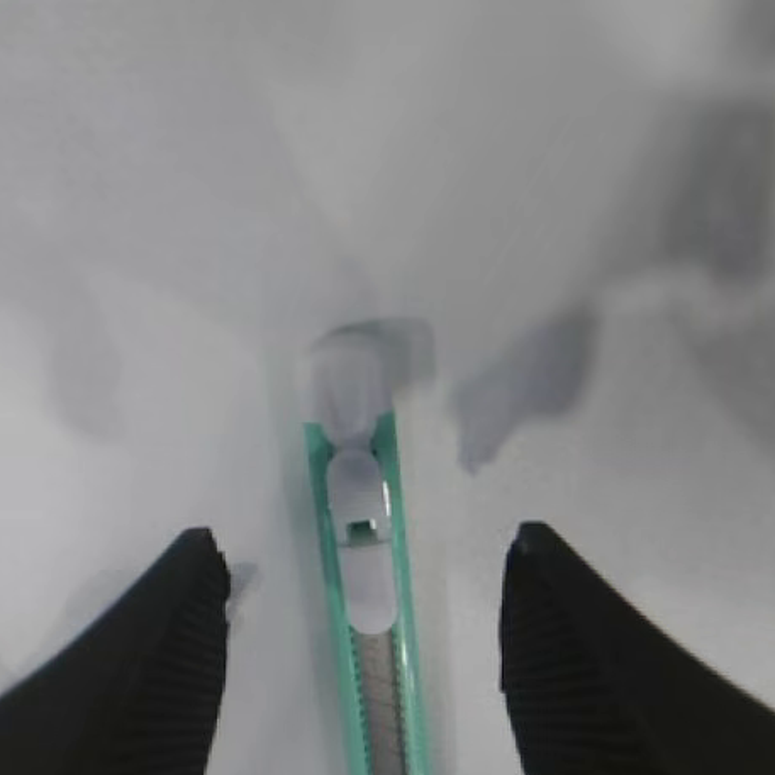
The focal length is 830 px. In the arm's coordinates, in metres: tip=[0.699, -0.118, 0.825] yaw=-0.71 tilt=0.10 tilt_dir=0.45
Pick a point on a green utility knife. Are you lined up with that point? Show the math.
Green utility knife: at (372, 655)
Going straight down, the gripper lands at: (354, 500)
Offset right in the image ≈ 0.003 m
Offset up in the image ≈ -0.033 m
Image right, in the arm's axes = (cos(yaw), sin(yaw)) = (cos(-0.71), sin(-0.71)) = (0.758, -0.652)
Image up, in the arm's axes = (-sin(yaw), cos(yaw)) = (0.652, 0.758)
Move = offset right × image right + offset up × image up = 0.003 × (0.758, -0.652) + (-0.033) × (0.652, 0.758) = (-0.019, -0.027) m
New position = tip + move = (0.699, -0.118) + (-0.019, -0.027) = (0.680, -0.145) m
Distance to move = √((-0.019)² + (-0.027)²) = 0.033 m
Lined up (within 0.02 m)? 0.033 ≥ 0.02, so no
